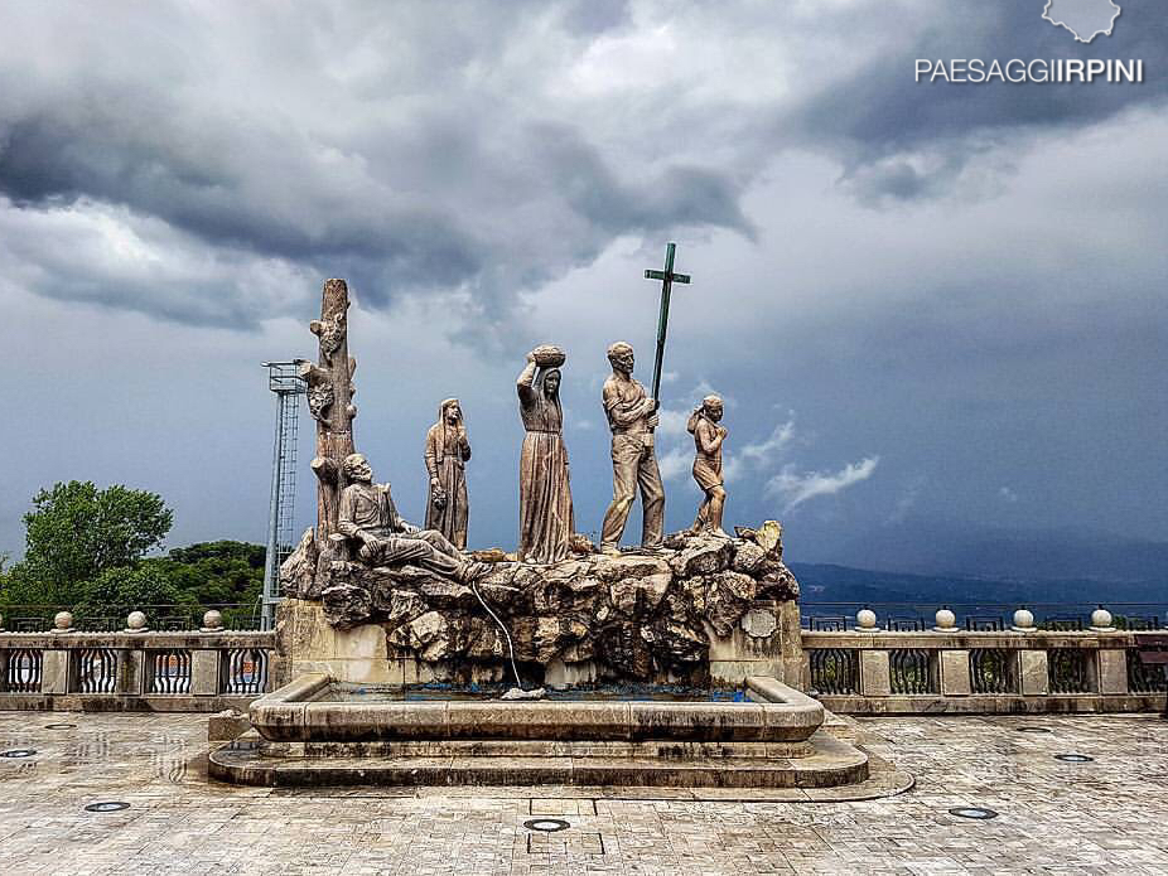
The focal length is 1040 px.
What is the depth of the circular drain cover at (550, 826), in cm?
873.4
